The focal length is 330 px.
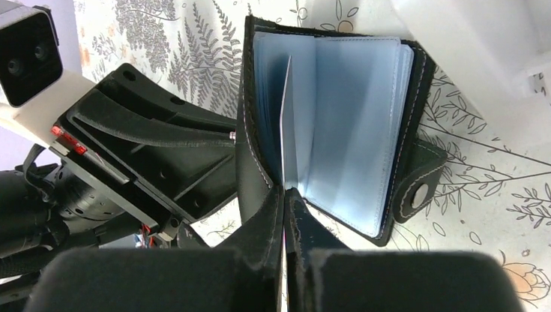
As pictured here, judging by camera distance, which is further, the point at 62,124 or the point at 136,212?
the point at 136,212

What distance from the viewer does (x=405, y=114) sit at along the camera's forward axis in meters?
0.139

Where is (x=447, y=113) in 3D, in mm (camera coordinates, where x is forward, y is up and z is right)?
(136, 18, 74)

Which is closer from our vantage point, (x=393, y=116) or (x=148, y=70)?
(x=393, y=116)

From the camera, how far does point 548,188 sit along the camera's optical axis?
114 mm

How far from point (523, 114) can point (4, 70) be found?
0.710 feet

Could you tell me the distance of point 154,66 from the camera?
13.53 inches

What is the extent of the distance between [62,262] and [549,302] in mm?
163

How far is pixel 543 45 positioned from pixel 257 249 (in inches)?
4.62

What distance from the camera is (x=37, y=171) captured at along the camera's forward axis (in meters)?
0.238

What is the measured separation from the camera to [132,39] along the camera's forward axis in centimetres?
37.2

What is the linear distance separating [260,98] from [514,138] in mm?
92

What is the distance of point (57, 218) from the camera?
0.239m

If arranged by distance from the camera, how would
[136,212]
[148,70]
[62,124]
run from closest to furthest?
[62,124] → [136,212] → [148,70]

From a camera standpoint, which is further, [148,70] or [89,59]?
[89,59]

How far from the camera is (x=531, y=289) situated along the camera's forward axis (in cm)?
12.5

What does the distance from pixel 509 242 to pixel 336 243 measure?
0.092 meters

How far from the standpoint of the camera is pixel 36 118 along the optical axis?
7.09 inches

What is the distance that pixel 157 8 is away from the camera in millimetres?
311

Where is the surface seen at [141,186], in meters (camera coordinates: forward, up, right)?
(0.194, -0.018, -0.079)

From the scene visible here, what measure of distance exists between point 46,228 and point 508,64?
0.915 ft

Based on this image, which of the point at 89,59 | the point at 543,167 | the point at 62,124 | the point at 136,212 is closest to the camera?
the point at 543,167

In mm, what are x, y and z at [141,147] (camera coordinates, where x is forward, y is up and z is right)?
(191, 5, -78)
